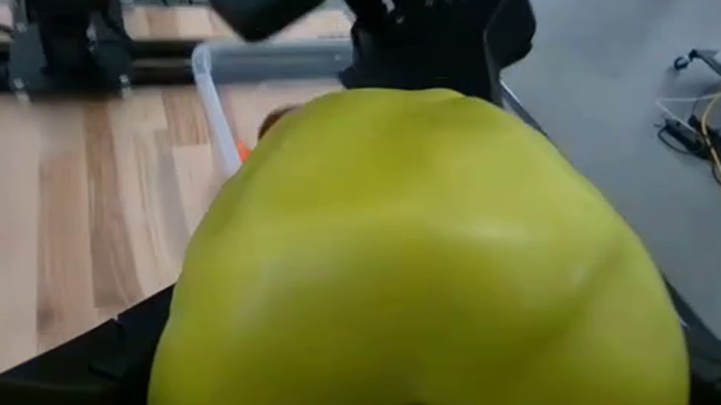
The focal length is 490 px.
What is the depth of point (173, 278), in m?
0.447
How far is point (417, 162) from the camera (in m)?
0.068
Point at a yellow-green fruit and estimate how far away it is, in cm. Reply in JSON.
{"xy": [420, 283], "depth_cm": 5.6}
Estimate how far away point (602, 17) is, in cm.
319.4
